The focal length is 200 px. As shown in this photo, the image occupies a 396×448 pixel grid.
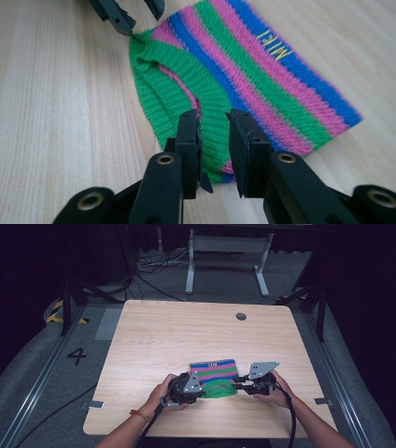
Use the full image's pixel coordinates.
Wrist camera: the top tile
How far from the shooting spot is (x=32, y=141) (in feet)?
0.48

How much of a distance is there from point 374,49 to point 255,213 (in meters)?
0.23

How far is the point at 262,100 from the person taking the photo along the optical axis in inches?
6.50

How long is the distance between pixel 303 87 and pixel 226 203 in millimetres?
112

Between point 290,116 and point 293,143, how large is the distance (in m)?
0.02

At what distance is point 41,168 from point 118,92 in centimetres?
7.6

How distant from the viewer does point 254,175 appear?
7.4 cm

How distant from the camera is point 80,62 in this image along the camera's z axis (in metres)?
0.19

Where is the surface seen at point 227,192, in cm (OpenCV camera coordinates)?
(1.9, 5.3, 13.2)

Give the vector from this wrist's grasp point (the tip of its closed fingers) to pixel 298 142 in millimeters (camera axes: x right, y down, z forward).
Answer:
(60, 14, 26)

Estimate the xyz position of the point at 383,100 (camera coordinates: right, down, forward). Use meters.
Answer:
(0.173, -0.011, 0.188)

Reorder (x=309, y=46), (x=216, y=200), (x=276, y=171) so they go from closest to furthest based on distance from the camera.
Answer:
(x=276, y=171), (x=216, y=200), (x=309, y=46)

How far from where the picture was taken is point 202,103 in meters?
0.16

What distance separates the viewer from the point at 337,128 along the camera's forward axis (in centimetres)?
14.3

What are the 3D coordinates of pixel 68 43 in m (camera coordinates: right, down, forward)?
(-0.126, -0.067, 0.197)

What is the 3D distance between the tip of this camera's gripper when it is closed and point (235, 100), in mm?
61

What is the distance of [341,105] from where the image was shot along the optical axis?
15.6 cm

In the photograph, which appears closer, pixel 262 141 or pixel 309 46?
pixel 262 141

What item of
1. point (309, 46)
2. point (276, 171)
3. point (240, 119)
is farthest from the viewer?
point (309, 46)

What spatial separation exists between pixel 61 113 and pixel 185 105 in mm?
98

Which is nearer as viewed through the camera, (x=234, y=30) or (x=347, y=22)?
(x=234, y=30)

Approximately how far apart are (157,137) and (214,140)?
4.2 centimetres

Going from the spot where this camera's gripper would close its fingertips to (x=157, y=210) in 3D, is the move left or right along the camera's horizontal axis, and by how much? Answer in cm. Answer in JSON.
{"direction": "left", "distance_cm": 1.8}

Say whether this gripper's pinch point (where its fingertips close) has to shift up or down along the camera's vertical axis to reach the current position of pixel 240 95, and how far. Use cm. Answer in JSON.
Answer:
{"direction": "up", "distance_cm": 2.0}

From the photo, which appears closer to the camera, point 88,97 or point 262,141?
point 262,141

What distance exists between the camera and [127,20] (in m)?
0.15

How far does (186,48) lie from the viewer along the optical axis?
7.57 inches
